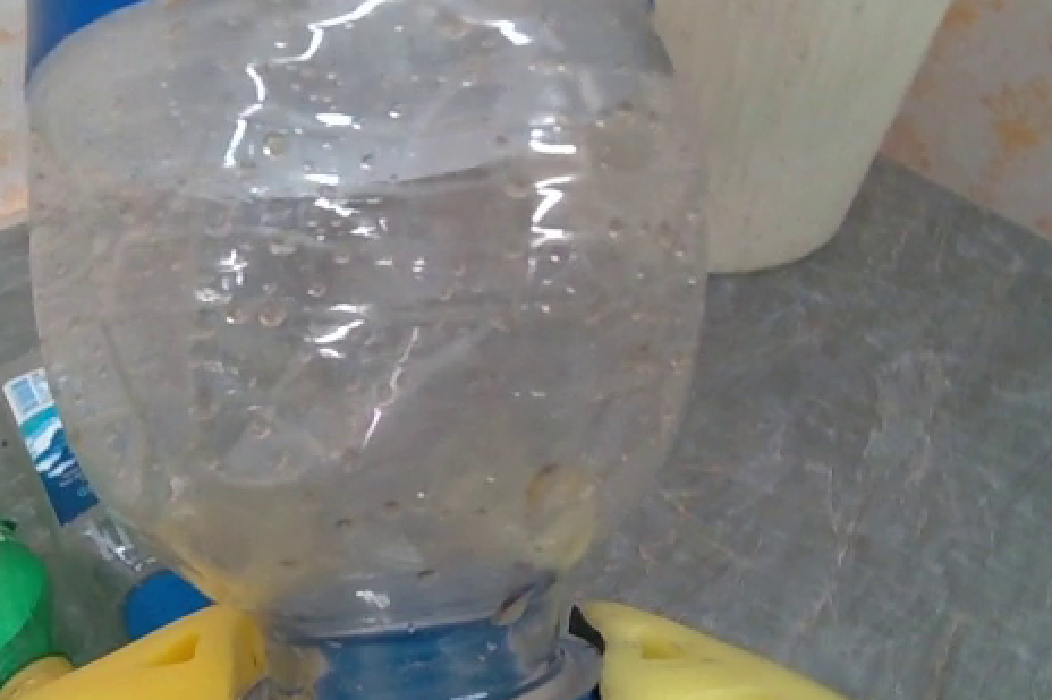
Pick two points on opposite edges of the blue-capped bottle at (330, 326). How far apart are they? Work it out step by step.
True size ≈ 5.7 cm
Edges: (39, 326), (697, 326)
Apparent size = 697 - 39 = 658 px
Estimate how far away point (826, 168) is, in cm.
48.1
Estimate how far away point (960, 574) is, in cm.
37.4
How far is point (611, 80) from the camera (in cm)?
7.1
